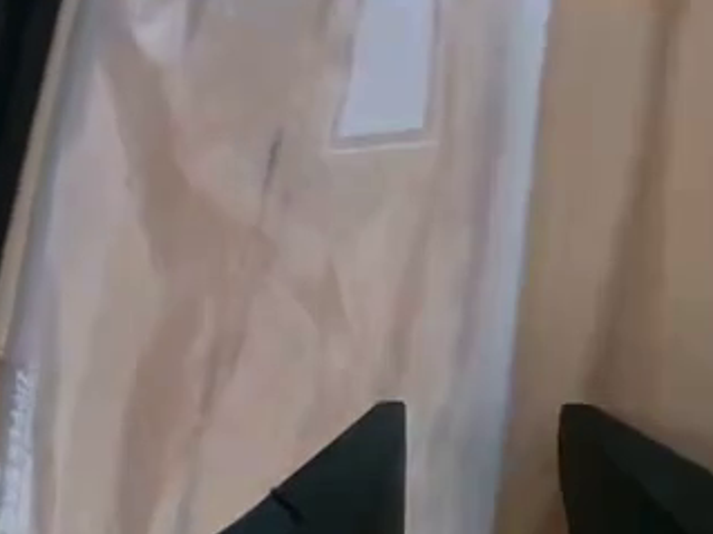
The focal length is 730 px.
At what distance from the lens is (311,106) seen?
0.15m

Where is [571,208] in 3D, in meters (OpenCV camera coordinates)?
(0.033, -0.009, 0.108)

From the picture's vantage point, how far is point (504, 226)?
115mm

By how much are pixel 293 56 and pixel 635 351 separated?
0.09 metres

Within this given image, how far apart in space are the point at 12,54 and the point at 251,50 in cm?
9.4

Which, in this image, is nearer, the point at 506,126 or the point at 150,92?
the point at 506,126

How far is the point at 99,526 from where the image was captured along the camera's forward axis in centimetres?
16.4

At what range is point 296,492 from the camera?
0.07m

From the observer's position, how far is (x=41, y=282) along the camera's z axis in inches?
7.74

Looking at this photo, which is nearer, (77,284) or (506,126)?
(506,126)

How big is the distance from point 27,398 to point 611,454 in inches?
6.22

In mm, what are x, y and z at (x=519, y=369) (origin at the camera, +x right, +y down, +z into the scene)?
(25, 16, 108)

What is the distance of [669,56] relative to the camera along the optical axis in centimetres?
10.2

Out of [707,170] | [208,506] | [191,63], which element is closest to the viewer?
[707,170]

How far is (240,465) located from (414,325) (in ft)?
0.15

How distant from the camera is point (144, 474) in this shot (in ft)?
0.52

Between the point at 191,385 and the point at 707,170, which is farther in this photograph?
the point at 191,385

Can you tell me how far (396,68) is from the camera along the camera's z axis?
134 millimetres

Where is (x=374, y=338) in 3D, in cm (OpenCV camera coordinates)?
(0.3, 1.3, 12.6)

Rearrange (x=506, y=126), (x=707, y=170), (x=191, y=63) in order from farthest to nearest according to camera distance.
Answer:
1. (x=191, y=63)
2. (x=506, y=126)
3. (x=707, y=170)

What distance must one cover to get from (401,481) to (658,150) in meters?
0.06

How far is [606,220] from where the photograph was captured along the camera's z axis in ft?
0.34
